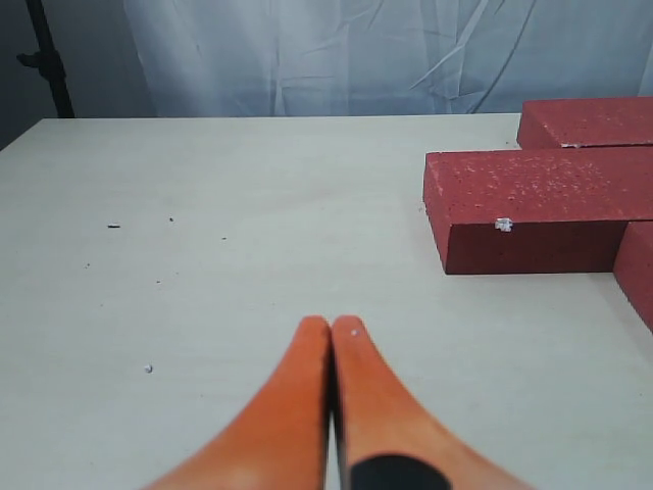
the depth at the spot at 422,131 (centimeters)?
63.0 cm
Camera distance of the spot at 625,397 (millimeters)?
301 mm
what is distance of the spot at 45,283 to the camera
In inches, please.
16.1 in
